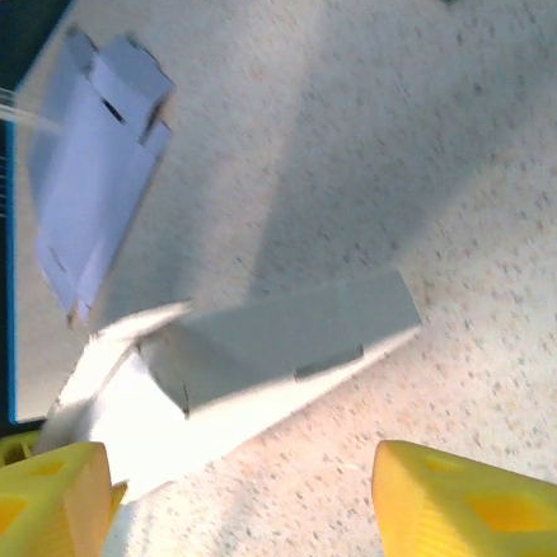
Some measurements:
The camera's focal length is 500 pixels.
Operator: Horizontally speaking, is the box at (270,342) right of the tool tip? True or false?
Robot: True
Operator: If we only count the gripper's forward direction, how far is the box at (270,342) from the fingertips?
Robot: That'd be 3.0 in.
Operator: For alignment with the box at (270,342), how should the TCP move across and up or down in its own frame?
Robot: Go 0.4 in right and 0.8 in down.
